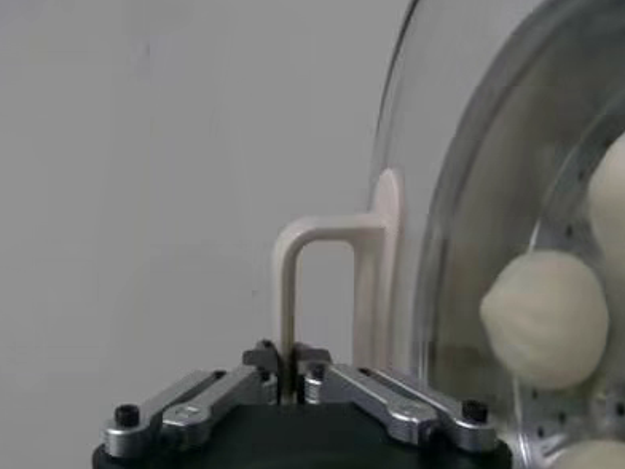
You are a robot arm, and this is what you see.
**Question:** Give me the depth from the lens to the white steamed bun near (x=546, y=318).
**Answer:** Approx. 10.8 inches.

